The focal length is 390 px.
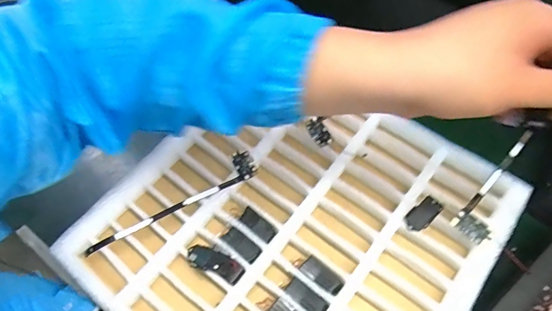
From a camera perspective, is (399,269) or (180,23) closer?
(180,23)

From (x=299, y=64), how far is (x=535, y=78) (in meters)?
0.137

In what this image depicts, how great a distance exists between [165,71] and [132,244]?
20.4 cm

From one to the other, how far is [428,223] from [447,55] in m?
0.189

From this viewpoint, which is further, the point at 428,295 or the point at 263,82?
the point at 428,295

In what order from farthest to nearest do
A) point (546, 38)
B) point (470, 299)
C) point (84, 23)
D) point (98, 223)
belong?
point (98, 223), point (470, 299), point (84, 23), point (546, 38)

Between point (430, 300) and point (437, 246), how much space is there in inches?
2.02

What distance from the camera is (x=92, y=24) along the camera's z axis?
0.253m

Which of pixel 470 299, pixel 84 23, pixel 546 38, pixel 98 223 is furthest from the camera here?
pixel 98 223

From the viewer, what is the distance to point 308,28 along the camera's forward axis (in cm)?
25.0

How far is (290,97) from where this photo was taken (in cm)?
25.8

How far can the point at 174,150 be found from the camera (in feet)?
1.393

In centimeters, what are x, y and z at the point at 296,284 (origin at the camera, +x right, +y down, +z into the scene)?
(1.9, 12.0, 36.1)

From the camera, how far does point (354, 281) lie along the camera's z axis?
361 millimetres

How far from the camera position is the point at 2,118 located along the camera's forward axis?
0.233 m

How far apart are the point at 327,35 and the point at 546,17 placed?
12.6cm

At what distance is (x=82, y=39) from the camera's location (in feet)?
0.830

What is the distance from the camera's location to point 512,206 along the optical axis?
1.254 feet

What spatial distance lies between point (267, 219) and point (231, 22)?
0.669 feet

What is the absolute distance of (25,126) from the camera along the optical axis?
24.6 centimetres

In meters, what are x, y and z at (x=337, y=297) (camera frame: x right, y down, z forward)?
(0.056, 0.129, 0.353)

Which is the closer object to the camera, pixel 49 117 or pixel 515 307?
pixel 49 117

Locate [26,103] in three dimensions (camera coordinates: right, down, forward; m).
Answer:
(-0.155, -0.032, 0.241)
